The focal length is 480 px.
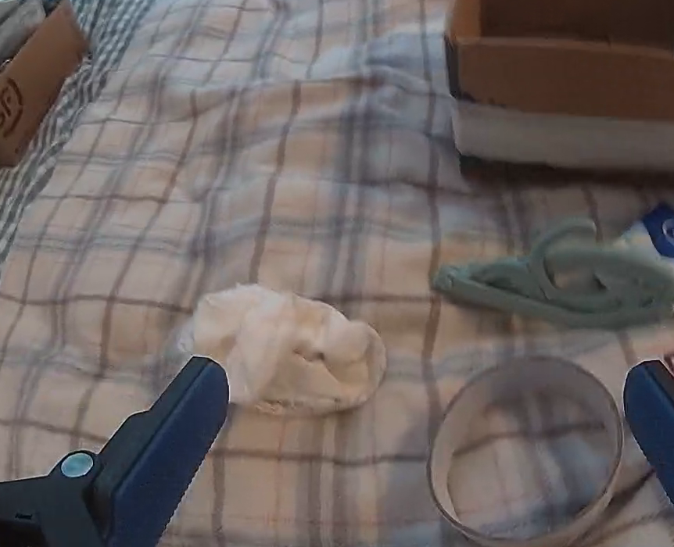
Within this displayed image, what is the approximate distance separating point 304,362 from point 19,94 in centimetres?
47.1

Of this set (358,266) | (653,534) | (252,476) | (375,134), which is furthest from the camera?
(375,134)

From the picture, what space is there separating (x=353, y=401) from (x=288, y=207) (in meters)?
0.127

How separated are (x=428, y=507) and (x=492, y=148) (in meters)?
0.205

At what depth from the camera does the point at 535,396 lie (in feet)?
0.672

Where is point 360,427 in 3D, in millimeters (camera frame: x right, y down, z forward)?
(9, 74, 224)

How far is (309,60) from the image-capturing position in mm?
415

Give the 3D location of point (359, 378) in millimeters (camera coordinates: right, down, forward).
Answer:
(10, 51, 231)

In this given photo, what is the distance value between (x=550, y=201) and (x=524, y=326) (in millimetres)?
88

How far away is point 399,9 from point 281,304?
0.343m

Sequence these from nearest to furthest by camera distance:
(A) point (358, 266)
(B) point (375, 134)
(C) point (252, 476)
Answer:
(C) point (252, 476) < (A) point (358, 266) < (B) point (375, 134)

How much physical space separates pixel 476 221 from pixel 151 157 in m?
0.263

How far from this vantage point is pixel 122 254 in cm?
30.9

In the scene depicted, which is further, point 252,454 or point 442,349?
point 442,349

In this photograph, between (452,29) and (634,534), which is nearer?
(634,534)

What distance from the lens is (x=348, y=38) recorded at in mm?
419

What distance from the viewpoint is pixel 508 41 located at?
208 millimetres

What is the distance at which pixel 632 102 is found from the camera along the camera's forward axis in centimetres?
21.1

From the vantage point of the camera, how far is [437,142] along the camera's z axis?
1.047 feet

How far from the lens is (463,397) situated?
0.203 m

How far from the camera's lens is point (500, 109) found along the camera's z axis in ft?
0.800

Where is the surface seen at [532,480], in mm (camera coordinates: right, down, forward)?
(78, 90, 178)

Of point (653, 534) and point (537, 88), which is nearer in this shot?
point (653, 534)
